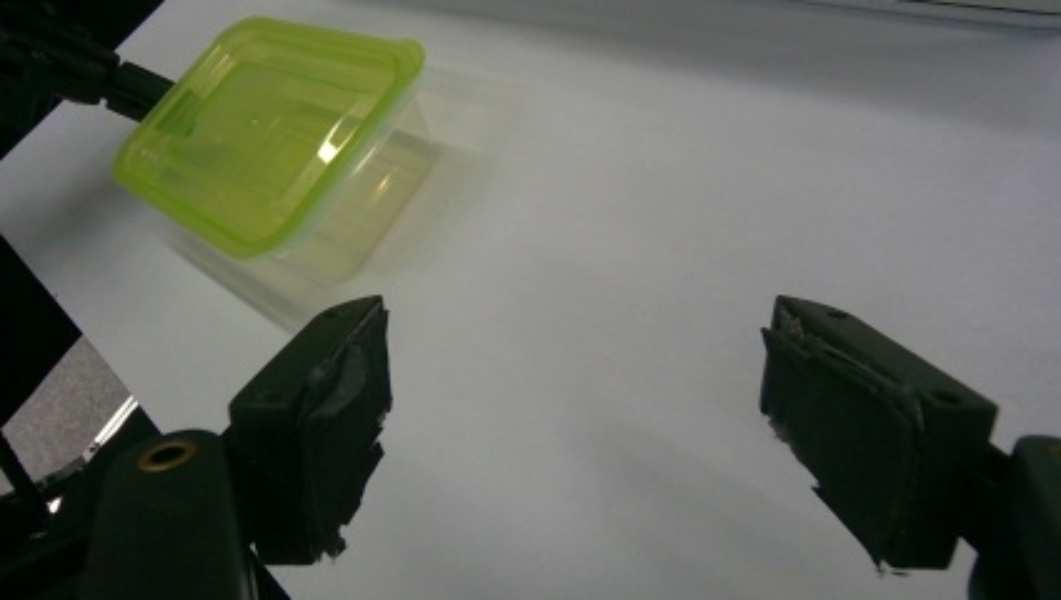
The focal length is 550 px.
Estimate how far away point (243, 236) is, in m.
0.212
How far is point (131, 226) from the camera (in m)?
0.325
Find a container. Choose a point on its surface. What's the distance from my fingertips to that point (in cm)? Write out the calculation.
Where the fingertips would meet: pixel (572, 331), depth ≈ 11.2 cm
Container: pixel (258, 156), depth ≈ 23.1 cm
Ahead = object depth − fingertip depth = 23.1 − 11.2 = 11.9 cm
Right of the fingertips ≈ -12.4 cm
Down from the fingertips ≈ -6.8 cm
Distance = √(ahead² + right² + down²) = √(11.9² + (-12.4)² + (-6.8)²) = 18.5 cm
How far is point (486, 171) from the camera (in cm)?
24.7
